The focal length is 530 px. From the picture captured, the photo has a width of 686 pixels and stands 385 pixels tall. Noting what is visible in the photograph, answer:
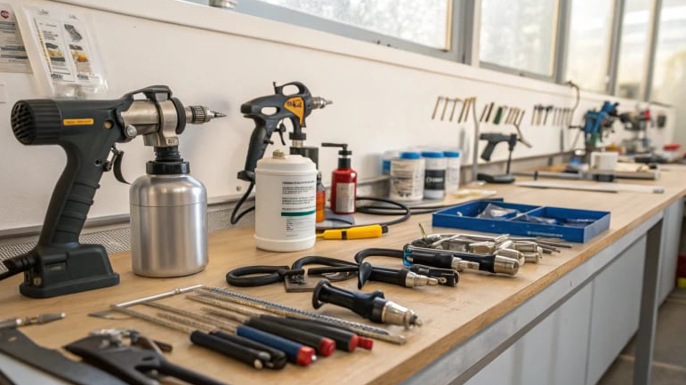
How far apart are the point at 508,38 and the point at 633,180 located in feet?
3.15

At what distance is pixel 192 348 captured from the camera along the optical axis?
52 cm

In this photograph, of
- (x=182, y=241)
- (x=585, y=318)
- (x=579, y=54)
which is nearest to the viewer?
(x=182, y=241)

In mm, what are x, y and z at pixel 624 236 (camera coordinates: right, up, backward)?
(657, -104, -1239)

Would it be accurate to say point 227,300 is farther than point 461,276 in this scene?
No

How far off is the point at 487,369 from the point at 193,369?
0.71 metres

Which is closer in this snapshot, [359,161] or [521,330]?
[521,330]

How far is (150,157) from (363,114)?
687mm

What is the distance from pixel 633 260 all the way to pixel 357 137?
1.39 m

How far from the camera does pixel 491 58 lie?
2.53m

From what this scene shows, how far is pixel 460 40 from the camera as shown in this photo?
7.20 ft

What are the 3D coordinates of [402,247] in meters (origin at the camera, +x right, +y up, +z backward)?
(0.11, -0.10, -0.97)

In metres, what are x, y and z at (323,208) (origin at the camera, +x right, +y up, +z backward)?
(-0.04, -0.04, -1.18)

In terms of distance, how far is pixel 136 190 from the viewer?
2.39 feet

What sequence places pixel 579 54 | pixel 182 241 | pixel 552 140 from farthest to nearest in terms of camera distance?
pixel 579 54 > pixel 552 140 > pixel 182 241

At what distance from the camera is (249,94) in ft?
3.79

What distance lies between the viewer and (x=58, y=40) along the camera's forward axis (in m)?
0.82

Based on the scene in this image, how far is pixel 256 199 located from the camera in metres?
0.93

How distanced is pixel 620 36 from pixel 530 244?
384 centimetres

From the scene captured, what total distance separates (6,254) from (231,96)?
51 cm

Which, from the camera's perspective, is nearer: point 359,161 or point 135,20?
point 135,20

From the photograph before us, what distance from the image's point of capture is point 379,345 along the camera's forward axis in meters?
0.54

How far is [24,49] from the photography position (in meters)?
0.80
